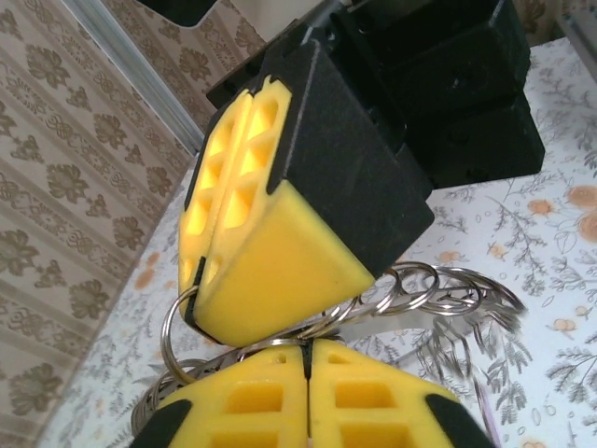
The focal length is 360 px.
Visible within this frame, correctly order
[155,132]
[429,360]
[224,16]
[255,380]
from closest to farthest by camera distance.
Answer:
[255,380] < [429,360] < [224,16] < [155,132]

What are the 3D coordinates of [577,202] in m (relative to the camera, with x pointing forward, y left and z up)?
(0.354, -0.272, 0.022)

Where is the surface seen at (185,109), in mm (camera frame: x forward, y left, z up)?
(810, 261, 257)

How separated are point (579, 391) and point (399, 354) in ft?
0.440

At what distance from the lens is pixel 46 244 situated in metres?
0.550

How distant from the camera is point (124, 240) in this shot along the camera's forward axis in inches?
26.51

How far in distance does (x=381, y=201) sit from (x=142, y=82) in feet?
2.629

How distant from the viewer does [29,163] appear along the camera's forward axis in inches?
21.56

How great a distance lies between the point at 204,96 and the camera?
2.561 feet

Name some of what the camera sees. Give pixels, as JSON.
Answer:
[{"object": "keyring", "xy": [438, 291]}]

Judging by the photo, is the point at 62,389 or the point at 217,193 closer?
the point at 217,193

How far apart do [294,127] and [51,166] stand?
2.115ft

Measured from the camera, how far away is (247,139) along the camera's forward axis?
0.304 ft

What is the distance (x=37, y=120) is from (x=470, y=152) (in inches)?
26.51

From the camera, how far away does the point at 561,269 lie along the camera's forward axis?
1.055ft

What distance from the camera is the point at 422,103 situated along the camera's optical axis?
104 millimetres

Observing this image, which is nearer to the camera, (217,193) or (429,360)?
(217,193)

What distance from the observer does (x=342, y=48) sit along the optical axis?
0.315 feet
